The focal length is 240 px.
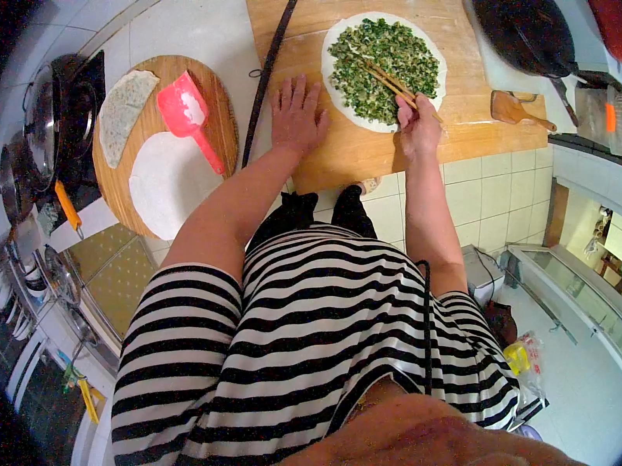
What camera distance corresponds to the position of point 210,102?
15.62 inches

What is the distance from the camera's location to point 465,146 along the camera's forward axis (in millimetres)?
429

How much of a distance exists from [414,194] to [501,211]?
4.801ft

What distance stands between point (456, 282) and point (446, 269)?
3.0cm

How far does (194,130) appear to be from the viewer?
1.347 feet

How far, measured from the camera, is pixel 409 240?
39.3 centimetres

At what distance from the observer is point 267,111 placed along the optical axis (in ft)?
1.33

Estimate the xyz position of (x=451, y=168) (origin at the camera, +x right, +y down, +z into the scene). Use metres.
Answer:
(0.793, -0.370, 1.157)

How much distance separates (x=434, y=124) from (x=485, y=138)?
0.664 ft

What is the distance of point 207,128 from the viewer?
1.353ft

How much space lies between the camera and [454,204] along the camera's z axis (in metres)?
1.27

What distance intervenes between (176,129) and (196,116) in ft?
0.17

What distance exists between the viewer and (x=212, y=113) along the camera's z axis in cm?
40.5

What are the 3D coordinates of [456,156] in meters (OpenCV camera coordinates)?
(0.322, -0.172, 0.445)

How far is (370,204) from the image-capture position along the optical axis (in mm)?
1023

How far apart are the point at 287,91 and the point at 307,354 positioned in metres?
0.41

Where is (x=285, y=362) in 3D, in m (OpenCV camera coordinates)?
(-0.019, 0.087, 0.144)
